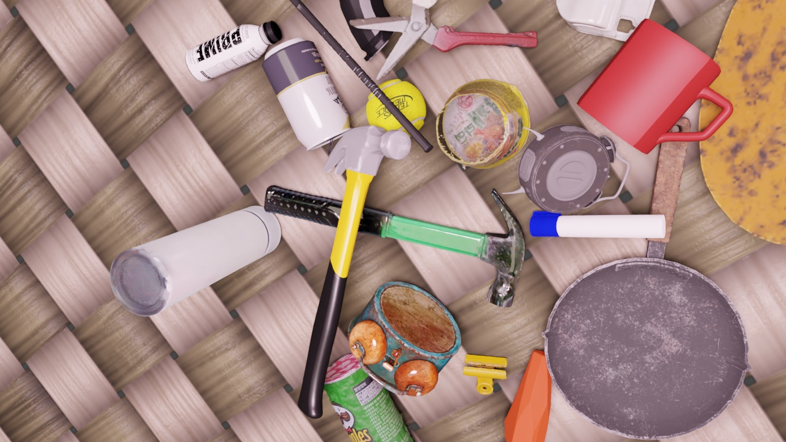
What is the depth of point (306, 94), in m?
0.608
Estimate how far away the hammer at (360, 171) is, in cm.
61.5
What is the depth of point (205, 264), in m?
0.587
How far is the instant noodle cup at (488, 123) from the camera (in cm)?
57.9
